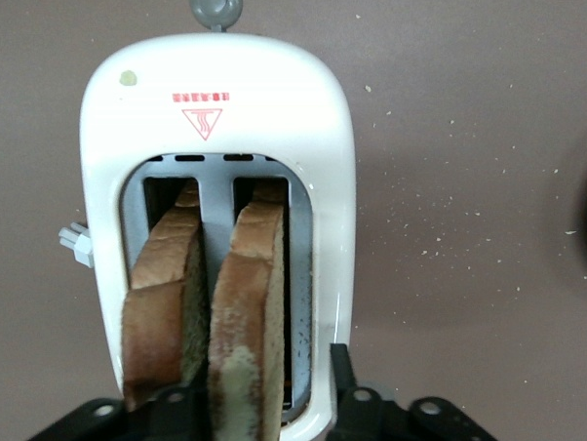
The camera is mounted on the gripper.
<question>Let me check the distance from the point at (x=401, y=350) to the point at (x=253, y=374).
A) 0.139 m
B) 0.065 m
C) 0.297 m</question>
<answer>C)</answer>
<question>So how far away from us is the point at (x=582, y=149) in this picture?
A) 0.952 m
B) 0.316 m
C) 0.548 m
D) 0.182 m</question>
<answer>B)</answer>
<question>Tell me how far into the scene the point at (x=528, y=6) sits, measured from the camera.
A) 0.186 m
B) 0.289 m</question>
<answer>B)</answer>
